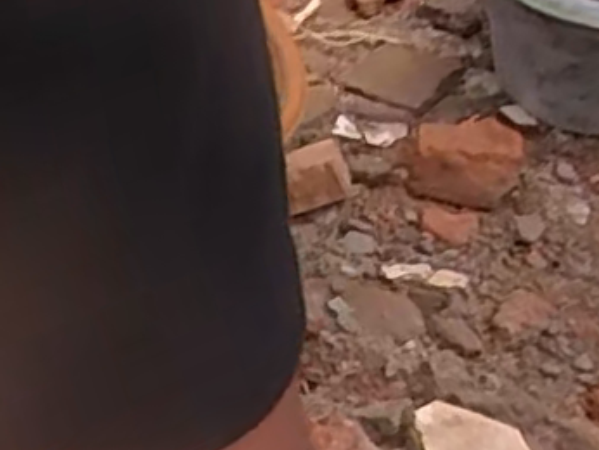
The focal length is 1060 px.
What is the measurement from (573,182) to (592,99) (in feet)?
0.223

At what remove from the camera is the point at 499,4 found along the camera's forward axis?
33.79 inches

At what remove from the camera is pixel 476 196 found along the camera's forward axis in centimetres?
78.4

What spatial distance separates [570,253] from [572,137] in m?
0.148

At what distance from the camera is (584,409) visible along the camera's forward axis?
2.160 feet

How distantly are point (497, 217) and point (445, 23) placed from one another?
0.896 feet

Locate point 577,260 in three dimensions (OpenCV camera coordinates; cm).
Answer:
(19.6, 2.5, 74.9)

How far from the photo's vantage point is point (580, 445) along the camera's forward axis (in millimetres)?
620

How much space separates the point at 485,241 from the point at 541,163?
0.343 ft

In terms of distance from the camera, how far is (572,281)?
737mm

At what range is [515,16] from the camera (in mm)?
826

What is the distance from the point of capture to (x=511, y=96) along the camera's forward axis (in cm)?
89.5

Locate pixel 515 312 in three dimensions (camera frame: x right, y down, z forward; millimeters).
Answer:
(142, 58, 703)

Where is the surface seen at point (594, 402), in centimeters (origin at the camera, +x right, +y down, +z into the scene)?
(18.3, 11.0, 66.0)

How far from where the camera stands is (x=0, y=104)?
0.452 m

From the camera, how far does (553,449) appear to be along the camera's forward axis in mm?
632

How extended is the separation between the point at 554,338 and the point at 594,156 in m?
0.222
